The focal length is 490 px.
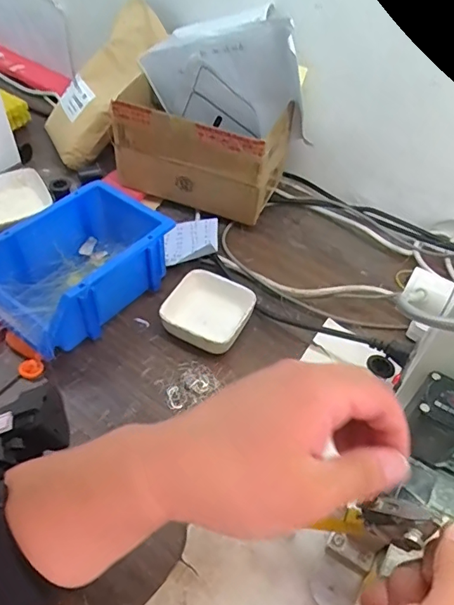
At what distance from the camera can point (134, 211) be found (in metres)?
0.59

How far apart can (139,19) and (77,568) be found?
64.4 cm

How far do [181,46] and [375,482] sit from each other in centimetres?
53.8

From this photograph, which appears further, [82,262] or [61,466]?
[82,262]

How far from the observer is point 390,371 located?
18.40 inches

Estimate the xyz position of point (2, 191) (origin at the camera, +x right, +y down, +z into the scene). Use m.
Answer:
(-0.305, -0.150, 0.661)

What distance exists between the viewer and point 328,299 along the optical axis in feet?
1.79

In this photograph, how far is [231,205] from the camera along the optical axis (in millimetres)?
609

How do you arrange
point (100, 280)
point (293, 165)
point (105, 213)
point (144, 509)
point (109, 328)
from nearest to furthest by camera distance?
point (144, 509)
point (100, 280)
point (109, 328)
point (105, 213)
point (293, 165)

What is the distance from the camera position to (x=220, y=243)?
0.61 meters

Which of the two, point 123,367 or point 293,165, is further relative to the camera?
point 293,165

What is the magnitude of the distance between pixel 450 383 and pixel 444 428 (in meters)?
0.04

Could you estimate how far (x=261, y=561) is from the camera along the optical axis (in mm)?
374

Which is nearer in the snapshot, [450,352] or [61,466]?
[61,466]

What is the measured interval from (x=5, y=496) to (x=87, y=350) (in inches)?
10.30

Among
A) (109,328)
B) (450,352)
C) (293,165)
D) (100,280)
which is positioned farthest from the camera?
(293,165)

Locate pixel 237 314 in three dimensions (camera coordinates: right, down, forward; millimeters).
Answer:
(11, 13, 530)

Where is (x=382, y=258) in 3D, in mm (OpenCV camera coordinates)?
(196, -56, 613)

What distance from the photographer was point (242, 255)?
23.91 inches

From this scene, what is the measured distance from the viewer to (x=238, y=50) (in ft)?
1.83

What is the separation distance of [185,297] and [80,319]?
0.372 feet

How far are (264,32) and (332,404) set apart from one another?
0.46m

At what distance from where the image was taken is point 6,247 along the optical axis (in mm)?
492
